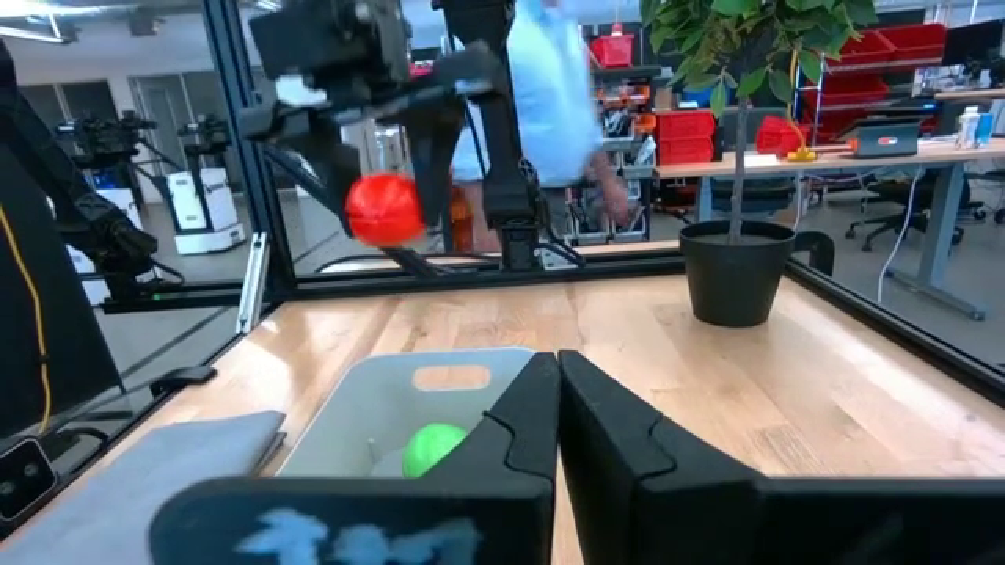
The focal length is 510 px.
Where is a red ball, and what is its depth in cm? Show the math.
Pixel: (382, 203)
Opposite edges: (376, 173), (390, 245)
Span in pixels = √((390 − 376)² + (245 − 173)²) = 73 px
Real span ≈ 4.8 cm
Depth = focal length × real span / span in pixels = 510 × 4.8 / 73 = 33.5 cm
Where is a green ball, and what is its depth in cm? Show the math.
Pixel: (437, 438)
Opposite edges: (403, 467), (453, 425)
Span in pixels = √((453 − 403)² + (467 − 425)²) = 65 px
Real span ≈ 4.2 cm
Depth = focal length × real span / span in pixels = 510 × 4.2 / 65 = 33.0 cm
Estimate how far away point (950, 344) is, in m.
0.450
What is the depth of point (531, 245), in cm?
73.3
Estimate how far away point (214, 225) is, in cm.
380.4
